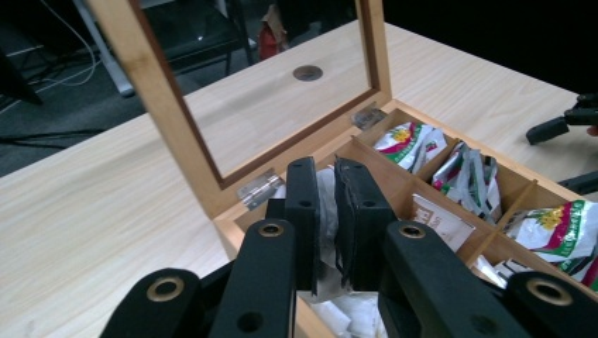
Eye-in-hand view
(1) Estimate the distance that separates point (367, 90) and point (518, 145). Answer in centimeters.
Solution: 22.0 centimeters
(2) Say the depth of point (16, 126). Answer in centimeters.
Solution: 144.2 centimeters
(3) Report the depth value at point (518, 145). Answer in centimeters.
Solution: 38.0 centimeters
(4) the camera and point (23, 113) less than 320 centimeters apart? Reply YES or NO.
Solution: YES
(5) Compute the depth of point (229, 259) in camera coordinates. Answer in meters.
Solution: 0.294 meters
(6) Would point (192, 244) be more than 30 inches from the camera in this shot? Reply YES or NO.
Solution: NO
